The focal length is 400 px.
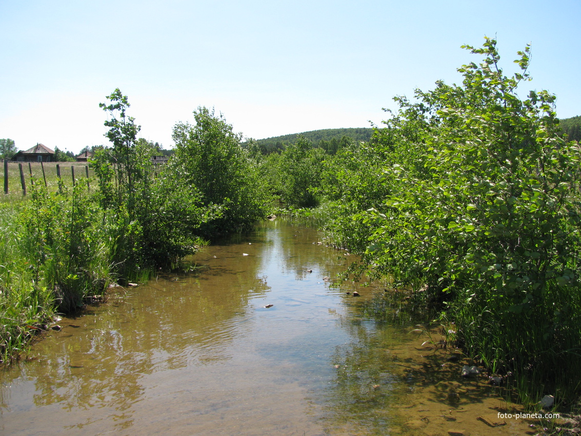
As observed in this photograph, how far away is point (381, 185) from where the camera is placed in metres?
8.35

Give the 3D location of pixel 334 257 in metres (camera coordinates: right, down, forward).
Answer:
(1.47, 1.32, 13.32)

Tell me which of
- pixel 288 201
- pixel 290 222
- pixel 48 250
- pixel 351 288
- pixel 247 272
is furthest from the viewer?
pixel 288 201

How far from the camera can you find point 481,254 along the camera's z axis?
425 cm

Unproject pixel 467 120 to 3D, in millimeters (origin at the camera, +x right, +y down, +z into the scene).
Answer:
(1883, -1037, 4195)

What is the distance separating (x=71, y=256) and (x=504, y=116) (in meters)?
7.27

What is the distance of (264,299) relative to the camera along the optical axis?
8.45m

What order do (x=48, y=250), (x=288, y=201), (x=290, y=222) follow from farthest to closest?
(x=288, y=201)
(x=290, y=222)
(x=48, y=250)

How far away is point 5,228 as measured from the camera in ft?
26.7

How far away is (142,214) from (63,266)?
350 cm

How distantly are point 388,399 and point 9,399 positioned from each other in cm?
407

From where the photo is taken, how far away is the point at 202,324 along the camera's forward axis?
22.3ft

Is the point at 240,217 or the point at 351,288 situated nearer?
the point at 351,288

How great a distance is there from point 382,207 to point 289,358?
3963 millimetres

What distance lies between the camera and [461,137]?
15.1 feet

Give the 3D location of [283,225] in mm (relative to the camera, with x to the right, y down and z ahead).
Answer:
(-377, 449, 22328)

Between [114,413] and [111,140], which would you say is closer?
[114,413]

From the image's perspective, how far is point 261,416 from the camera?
155 inches

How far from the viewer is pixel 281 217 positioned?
27062 millimetres

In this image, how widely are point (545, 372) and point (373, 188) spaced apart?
16.1ft

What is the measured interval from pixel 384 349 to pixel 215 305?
3650mm

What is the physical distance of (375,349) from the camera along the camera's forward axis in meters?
5.64

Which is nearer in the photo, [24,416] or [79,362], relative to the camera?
[24,416]
